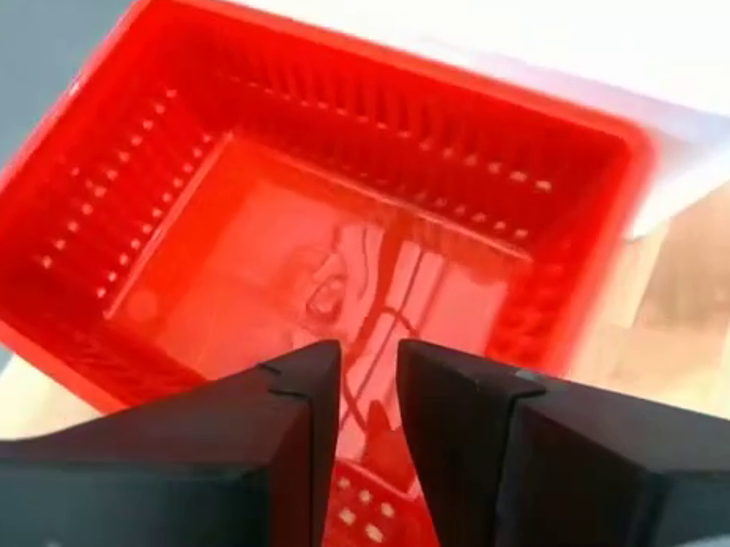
What's the depth to the perforated red basket @ (286, 226)? In mm, please. -> 350 millimeters
Give me the depth of point (716, 322). In mm, please. -> 329 millimeters
Which is the closer of the two, point (598, 342) or point (511, 509)? -> point (511, 509)
What's the distance to point (358, 196) from the camera position? In mm, please. -> 352 millimeters
